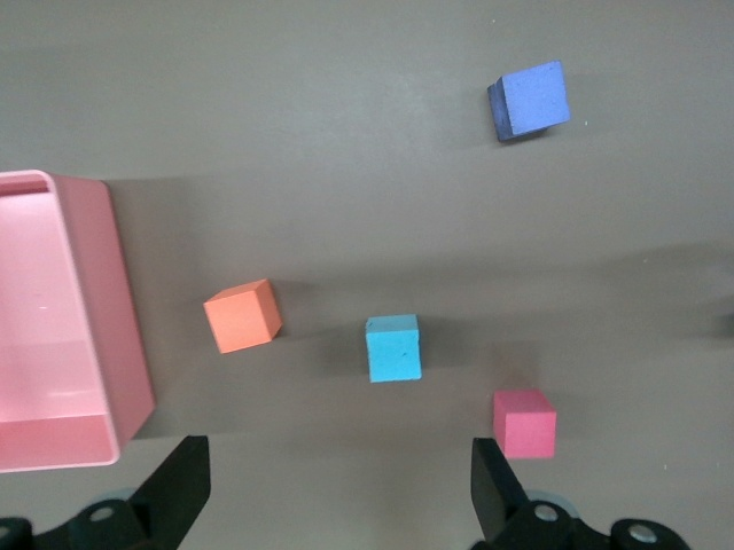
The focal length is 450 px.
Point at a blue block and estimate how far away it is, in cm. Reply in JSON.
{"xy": [529, 102], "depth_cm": 43.8}
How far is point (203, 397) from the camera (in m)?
0.582
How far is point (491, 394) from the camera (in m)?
0.572
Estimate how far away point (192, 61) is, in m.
0.490
